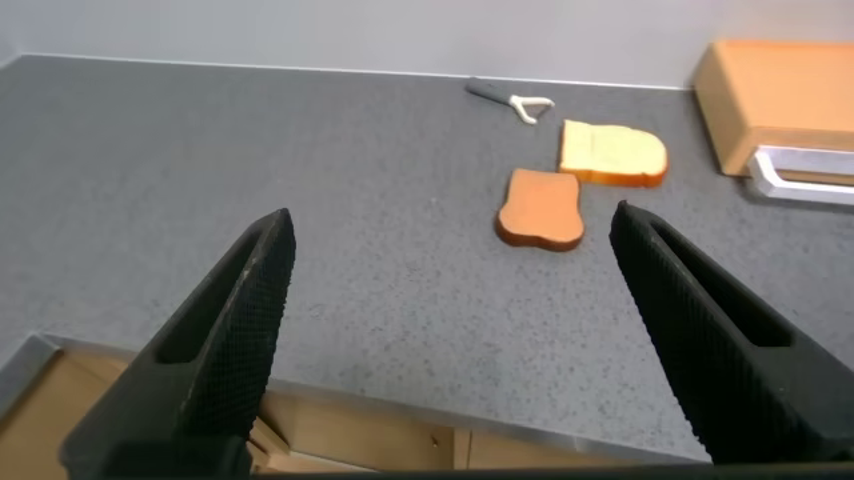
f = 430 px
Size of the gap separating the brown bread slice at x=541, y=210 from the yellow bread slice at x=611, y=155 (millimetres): 15
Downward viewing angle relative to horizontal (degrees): 50
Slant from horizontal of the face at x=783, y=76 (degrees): 0
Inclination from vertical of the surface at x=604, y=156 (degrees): 89
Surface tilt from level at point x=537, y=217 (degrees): 1
